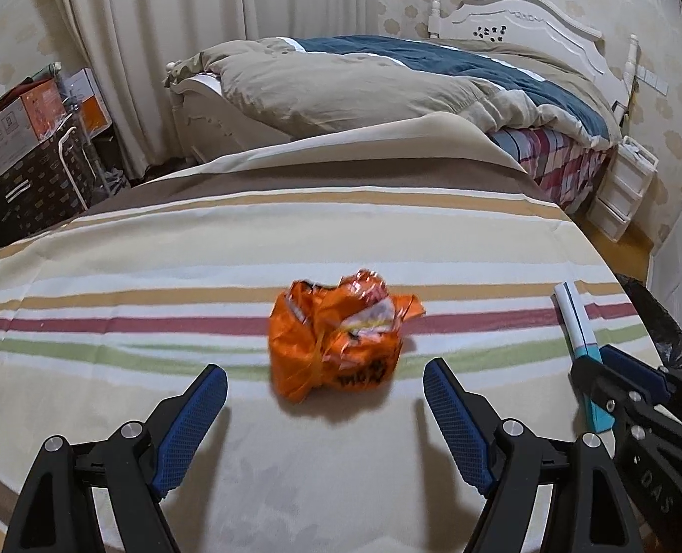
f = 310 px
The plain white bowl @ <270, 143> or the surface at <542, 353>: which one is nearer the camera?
I can't see the plain white bowl here.
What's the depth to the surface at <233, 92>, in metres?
Approximately 0.466 meters.
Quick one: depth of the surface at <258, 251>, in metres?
Approximately 0.180 meters.
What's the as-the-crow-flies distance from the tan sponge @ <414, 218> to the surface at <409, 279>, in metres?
I don't see a tan sponge.
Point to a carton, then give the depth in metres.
<579, 324>, 0.136 meters
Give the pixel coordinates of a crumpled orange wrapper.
<336, 339>
